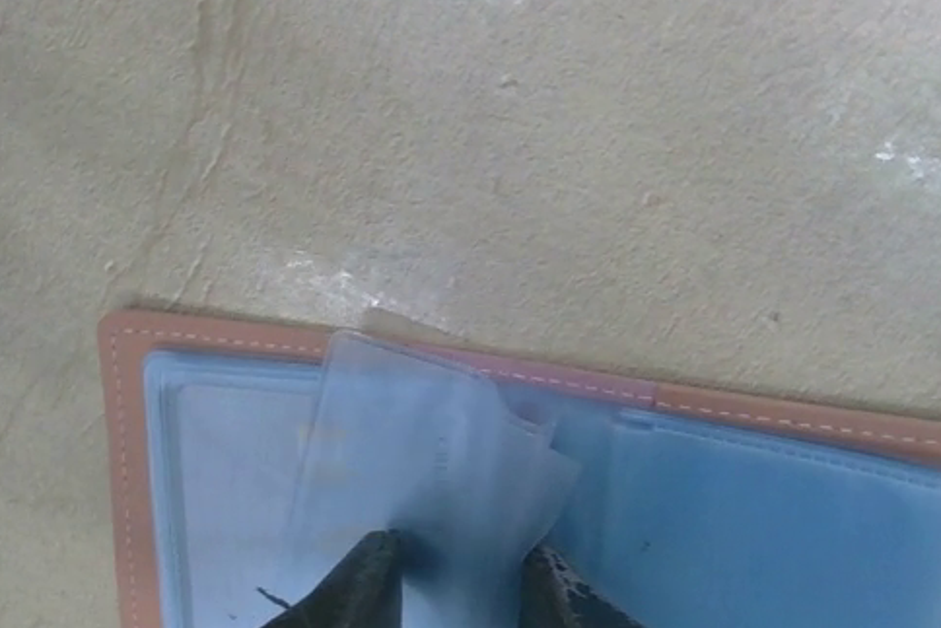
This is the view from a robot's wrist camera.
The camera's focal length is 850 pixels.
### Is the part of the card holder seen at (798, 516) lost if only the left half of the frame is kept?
Yes

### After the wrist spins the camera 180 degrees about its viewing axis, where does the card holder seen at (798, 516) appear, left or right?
Left

